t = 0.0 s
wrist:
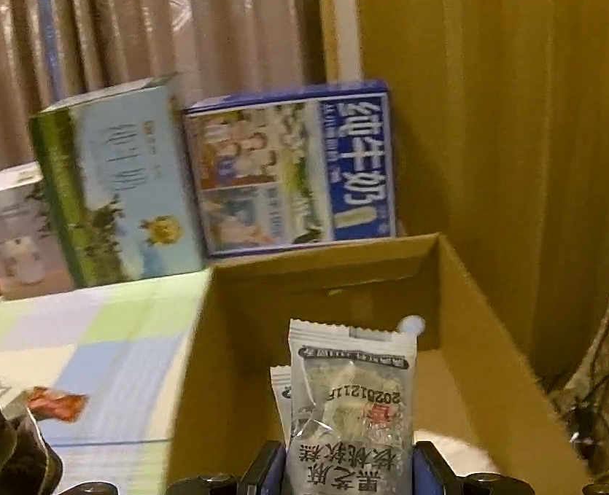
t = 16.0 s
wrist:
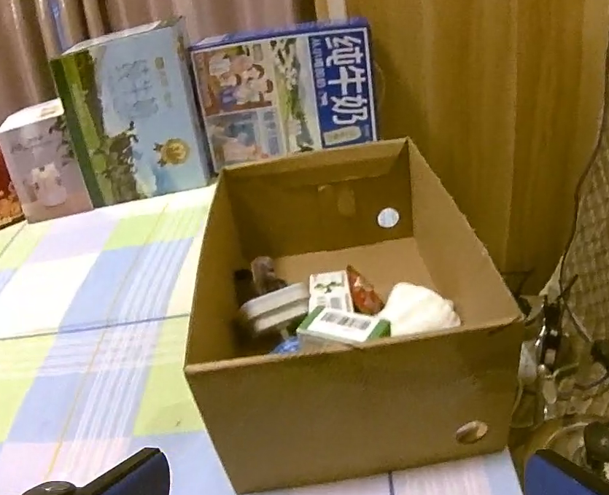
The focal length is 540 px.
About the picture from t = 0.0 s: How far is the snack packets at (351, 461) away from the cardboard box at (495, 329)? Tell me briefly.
Roughly 253 mm in a straight line.
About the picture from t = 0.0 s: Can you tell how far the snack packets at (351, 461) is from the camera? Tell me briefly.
Depth: 129 mm.
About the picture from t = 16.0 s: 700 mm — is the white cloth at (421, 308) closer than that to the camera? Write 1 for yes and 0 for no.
1
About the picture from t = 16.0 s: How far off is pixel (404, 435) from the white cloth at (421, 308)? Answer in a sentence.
It's about 138 mm.
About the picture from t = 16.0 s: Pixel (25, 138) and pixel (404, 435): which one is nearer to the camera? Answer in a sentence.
That's pixel (404, 435).
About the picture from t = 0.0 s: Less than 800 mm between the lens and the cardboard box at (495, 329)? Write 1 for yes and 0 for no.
1
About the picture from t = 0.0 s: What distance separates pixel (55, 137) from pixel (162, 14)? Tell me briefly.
Best guess: 968 mm.
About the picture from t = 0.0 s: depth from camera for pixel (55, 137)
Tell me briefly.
Depth: 680 mm.
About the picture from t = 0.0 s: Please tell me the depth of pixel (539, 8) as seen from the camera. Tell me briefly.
About 738 mm from the camera.
